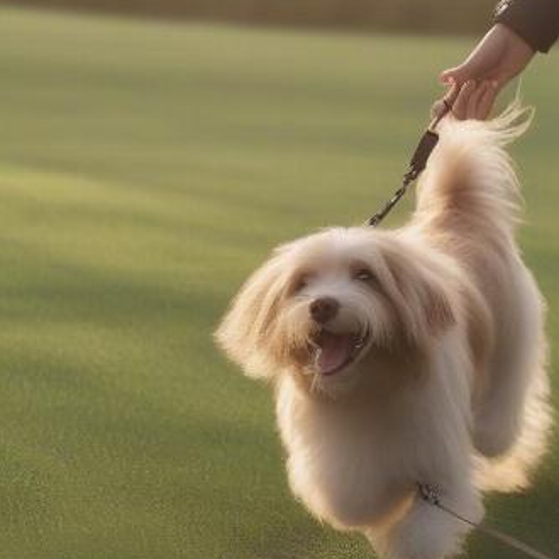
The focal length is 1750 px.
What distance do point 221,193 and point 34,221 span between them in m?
1.01

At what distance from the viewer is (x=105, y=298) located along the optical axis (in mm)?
4159

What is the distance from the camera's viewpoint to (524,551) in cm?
252

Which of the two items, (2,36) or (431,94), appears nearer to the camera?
(431,94)

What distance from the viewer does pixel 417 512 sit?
244cm

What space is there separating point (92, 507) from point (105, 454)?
0.27 meters

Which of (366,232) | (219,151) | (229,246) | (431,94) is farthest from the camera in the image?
(431,94)

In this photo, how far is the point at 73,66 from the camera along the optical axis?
37.6 feet

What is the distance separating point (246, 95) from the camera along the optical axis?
1011 centimetres

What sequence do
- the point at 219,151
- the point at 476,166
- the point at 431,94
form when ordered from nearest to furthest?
the point at 476,166 → the point at 219,151 → the point at 431,94

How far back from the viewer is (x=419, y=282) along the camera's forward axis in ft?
8.11

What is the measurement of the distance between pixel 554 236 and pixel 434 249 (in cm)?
271

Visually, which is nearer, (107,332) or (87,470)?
(87,470)

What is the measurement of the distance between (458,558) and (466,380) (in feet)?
0.98

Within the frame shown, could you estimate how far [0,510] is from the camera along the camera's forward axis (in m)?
2.60

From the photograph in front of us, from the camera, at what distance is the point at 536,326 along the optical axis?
3024 mm

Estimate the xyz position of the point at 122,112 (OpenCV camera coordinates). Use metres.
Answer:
(-0.80, -0.85, 8.94)

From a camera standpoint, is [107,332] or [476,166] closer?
[476,166]

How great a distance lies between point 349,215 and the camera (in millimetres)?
5863

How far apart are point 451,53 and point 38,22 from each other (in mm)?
3791

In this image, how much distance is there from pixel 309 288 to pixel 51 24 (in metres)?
13.3

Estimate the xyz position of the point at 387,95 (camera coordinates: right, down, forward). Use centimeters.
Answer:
(64, -110, 1050)

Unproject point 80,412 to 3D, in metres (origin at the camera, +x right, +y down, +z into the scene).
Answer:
(-0.36, 0.24, 3.14)
